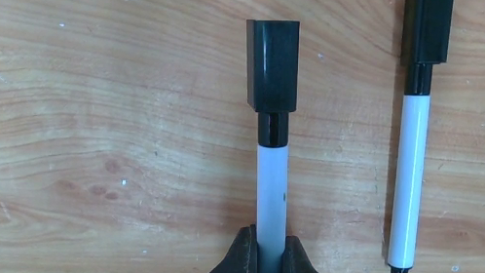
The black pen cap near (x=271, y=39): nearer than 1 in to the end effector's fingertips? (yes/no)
no

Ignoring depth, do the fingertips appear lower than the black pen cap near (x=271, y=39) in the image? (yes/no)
yes

